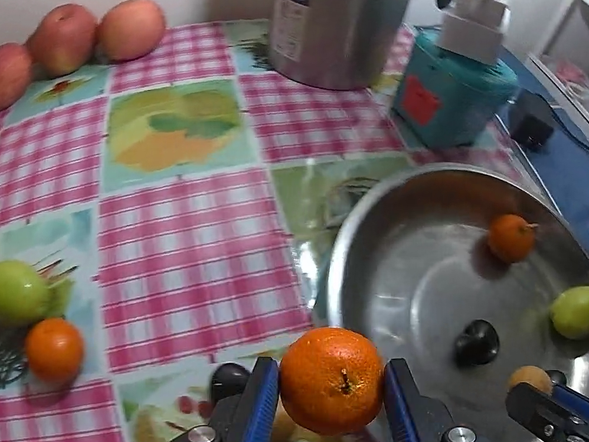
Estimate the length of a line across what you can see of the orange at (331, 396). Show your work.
True size ≈ 3.8 cm
Opposite edges: (331, 327), (331, 435)
Apparent size = 435 - 327 = 108 px
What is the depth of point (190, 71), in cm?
29.2
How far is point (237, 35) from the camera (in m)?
0.336
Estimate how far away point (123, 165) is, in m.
0.230
